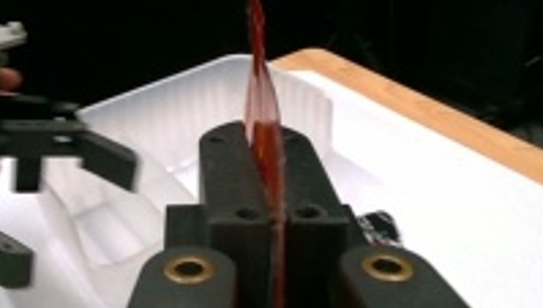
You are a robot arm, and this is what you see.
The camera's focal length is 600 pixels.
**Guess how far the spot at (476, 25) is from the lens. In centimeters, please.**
173.0

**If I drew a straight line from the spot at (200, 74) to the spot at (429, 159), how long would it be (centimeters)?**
22.5

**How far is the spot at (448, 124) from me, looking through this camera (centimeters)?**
63.9

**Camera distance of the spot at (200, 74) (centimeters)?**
53.9

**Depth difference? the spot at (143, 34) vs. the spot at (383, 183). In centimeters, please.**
85.4

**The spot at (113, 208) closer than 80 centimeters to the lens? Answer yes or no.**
yes

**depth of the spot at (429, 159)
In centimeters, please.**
57.0

